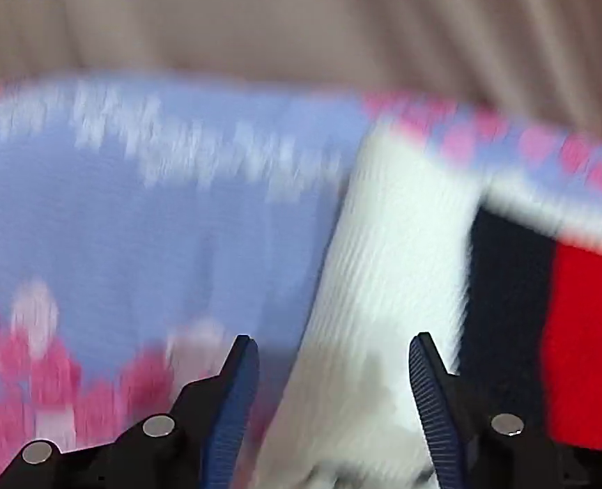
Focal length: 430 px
the point at column 74, row 303 compared to the point at column 461, row 87, nearer:
The point at column 74, row 303.
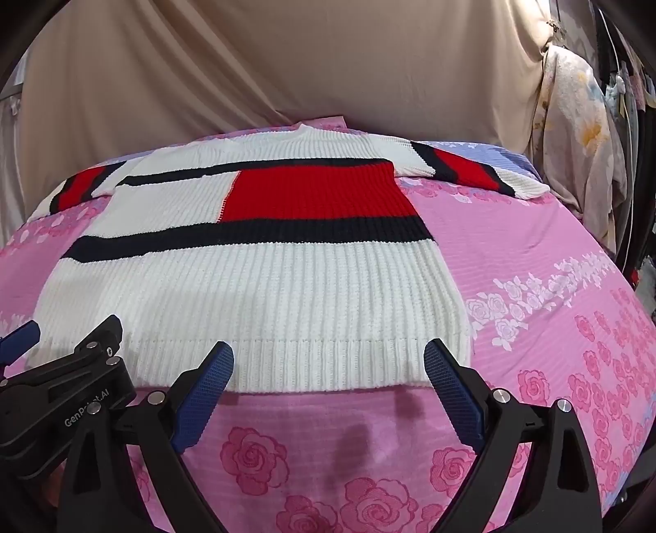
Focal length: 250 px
the point at column 140, row 278 compared to the point at column 289, row 363, nearer:
The point at column 289, row 363.
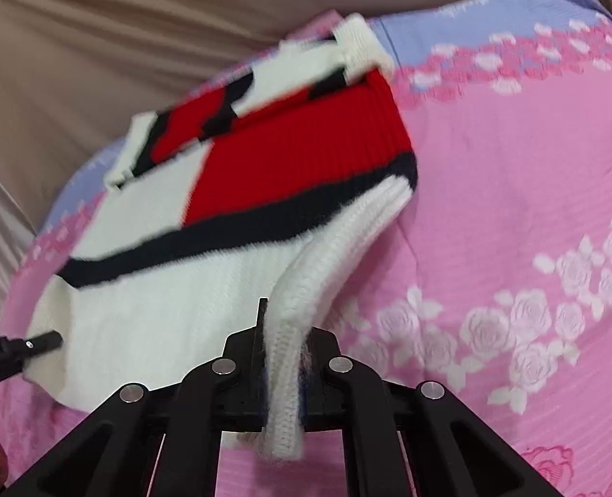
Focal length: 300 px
the point at column 419, row 39 compared to the point at column 212, row 223, nearer:
The point at column 212, row 223.
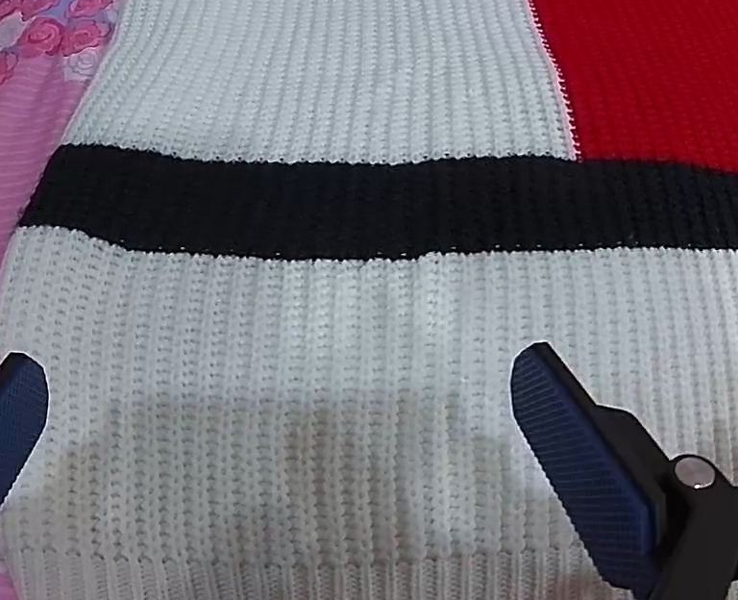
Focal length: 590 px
the point at column 206, row 27 compared to the point at column 494, row 572, nearer:
The point at column 494, row 572.
